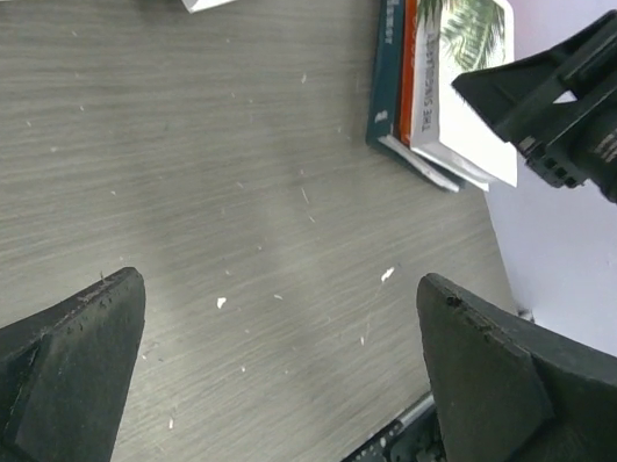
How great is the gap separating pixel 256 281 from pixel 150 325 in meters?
0.11

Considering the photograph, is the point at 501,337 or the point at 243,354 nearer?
the point at 501,337

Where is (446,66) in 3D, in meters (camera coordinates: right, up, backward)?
(0.155, 0.186, -0.567)

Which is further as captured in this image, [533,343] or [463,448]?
[463,448]

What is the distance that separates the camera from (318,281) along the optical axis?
527 millimetres

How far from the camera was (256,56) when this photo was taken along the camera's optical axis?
1.704 ft

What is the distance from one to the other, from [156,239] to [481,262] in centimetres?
51.1

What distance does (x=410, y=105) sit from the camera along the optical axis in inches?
23.67

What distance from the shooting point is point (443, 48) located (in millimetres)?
568

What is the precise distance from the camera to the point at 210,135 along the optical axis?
46.5cm

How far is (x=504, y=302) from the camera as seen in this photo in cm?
77.9

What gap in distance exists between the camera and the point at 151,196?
0.41 m

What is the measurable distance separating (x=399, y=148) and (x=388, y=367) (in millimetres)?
260

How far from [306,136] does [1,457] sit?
49.7cm

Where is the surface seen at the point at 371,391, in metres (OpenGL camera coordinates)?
(0.067, -0.174, -0.550)

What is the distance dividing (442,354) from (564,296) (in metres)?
0.76

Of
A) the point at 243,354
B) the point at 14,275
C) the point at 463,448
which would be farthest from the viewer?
the point at 243,354

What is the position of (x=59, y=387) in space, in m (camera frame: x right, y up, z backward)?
(-0.047, -0.029, -0.092)

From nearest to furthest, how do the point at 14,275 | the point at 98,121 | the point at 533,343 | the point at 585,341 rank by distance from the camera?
1. the point at 533,343
2. the point at 14,275
3. the point at 98,121
4. the point at 585,341

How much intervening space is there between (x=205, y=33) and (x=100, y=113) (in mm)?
145

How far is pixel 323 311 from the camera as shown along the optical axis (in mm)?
523

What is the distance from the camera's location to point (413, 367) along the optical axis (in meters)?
0.60

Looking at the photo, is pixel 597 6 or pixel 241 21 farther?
pixel 597 6
